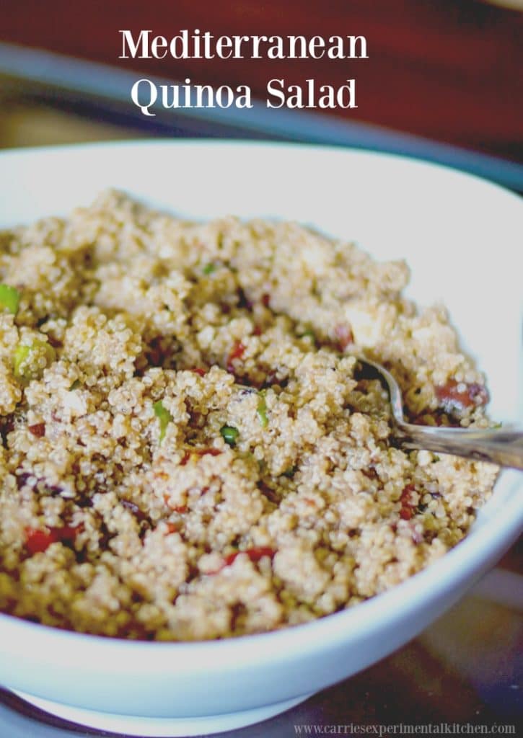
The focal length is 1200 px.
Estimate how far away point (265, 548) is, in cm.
37.4
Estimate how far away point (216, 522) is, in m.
0.379
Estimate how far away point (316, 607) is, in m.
0.361
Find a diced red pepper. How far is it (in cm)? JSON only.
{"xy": [250, 554], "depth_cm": 37.3}
